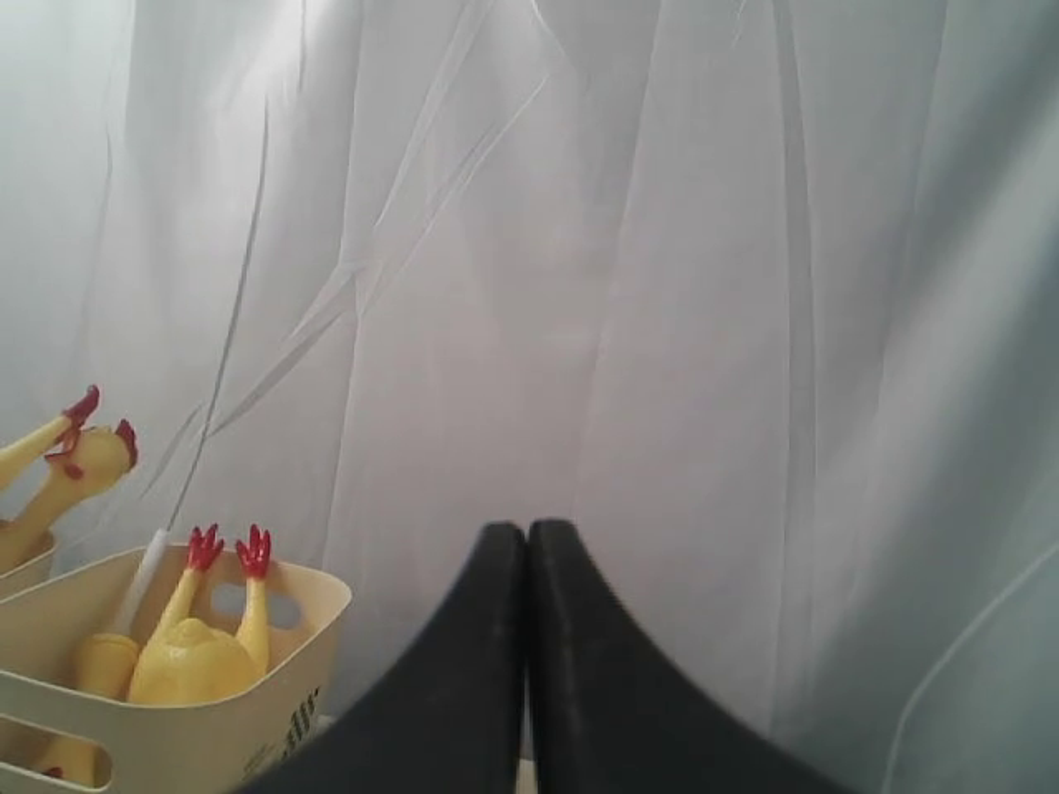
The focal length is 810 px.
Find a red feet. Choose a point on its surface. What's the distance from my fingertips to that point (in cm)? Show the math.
Where the fingertips would meet: pixel (523, 578), depth ~ 12.0 cm
Red feet: pixel (255, 554), depth ~ 65.3 cm
Forward = object depth - fingertip depth = 65.3 - 12.0 = 53.3 cm
Right of the fingertips ~ -21.6 cm
Down from the fingertips ~ 12.2 cm
Total distance = sqrt(forward**2 + right**2 + down**2) = sqrt(53.3**2 + (-21.6)**2 + 12.2**2) = 58.8 cm
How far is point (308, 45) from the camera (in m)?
0.816
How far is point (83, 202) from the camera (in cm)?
86.9
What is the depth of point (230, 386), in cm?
86.0
